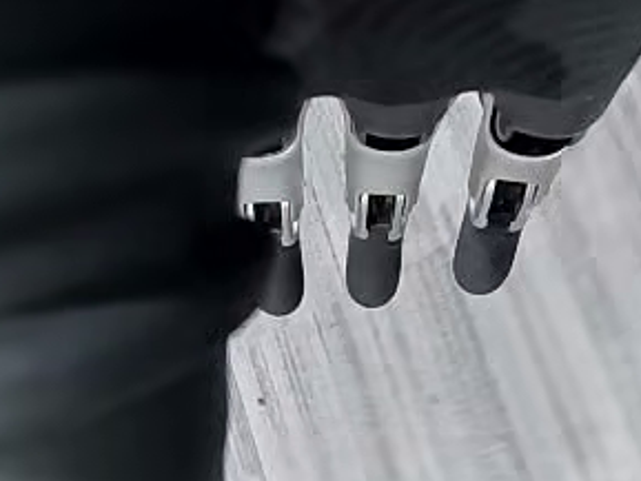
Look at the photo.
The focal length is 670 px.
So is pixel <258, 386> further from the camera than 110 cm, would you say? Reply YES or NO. NO.
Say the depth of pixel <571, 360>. 59.6 cm.
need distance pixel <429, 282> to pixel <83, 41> 64.3 cm.
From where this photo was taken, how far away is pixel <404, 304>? 69.0 cm.
